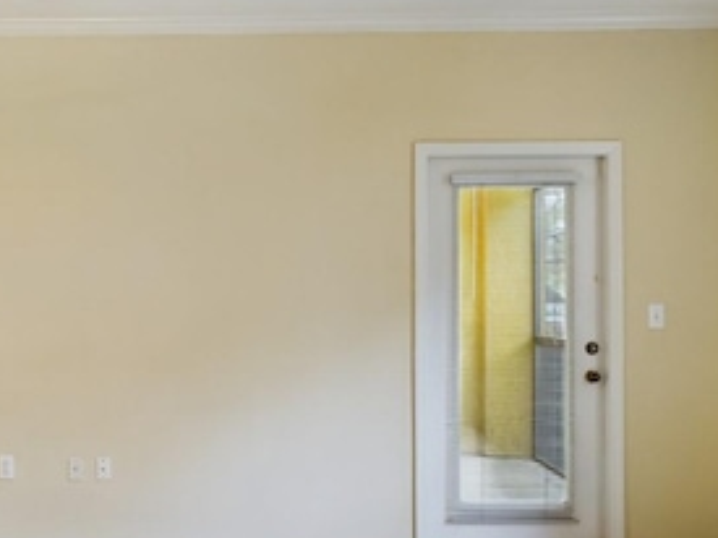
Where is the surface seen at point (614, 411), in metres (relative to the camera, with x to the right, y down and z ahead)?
(1.22, 0.71, 4.14)

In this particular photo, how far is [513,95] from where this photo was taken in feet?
13.9

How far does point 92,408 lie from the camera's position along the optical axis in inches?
154

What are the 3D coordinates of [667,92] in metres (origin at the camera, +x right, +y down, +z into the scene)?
(1.45, -0.82, 4.28)

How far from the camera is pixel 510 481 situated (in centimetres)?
414

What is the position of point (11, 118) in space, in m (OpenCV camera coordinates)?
(-1.73, -0.74, 4.01)

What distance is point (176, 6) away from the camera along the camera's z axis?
390 centimetres

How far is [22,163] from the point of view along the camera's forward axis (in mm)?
3995

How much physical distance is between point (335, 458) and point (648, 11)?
101 inches

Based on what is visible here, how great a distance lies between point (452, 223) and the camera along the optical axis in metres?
4.19

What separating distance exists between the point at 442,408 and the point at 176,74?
2093mm

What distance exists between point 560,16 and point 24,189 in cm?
271

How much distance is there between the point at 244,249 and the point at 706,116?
7.59 feet

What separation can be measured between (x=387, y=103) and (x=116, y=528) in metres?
2.47

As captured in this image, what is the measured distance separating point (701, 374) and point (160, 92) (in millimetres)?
2969

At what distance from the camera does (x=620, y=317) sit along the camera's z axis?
4.18 metres

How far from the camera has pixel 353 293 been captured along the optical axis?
406 cm

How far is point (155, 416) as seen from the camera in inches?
155
